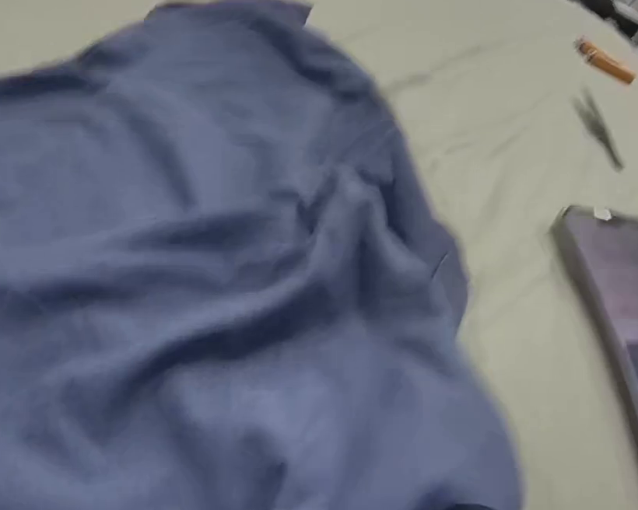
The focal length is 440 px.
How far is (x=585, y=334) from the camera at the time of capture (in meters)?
0.189

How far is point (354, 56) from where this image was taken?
0.349m

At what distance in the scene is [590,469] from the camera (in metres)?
0.145

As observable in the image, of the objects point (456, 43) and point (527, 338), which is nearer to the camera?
point (527, 338)

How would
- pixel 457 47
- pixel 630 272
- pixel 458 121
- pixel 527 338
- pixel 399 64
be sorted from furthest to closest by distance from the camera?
1. pixel 457 47
2. pixel 399 64
3. pixel 458 121
4. pixel 630 272
5. pixel 527 338

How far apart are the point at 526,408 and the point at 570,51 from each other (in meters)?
0.557

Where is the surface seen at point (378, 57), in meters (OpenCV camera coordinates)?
(0.049, -0.169, 0.353)

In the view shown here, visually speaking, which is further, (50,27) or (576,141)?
(50,27)

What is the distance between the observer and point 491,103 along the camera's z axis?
1.075ft

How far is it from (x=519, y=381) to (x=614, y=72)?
554mm

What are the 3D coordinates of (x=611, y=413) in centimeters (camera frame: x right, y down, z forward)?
(13.3, 6.8, 16.2)

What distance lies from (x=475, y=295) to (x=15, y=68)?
1.325ft

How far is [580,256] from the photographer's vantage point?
212 mm

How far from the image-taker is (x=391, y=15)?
0.446 metres

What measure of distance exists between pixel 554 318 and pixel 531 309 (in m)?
0.013

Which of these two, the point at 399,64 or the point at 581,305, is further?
the point at 399,64

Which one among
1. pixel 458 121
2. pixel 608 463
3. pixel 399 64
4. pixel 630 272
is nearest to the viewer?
pixel 608 463

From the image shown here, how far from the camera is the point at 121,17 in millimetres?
387

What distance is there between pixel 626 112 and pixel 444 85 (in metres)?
0.247

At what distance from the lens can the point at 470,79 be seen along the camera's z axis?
0.353m

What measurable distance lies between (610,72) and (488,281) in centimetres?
51.0

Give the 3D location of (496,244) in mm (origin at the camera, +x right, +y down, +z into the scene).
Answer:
(93, -7, 221)

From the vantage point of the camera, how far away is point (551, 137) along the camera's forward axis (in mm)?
310
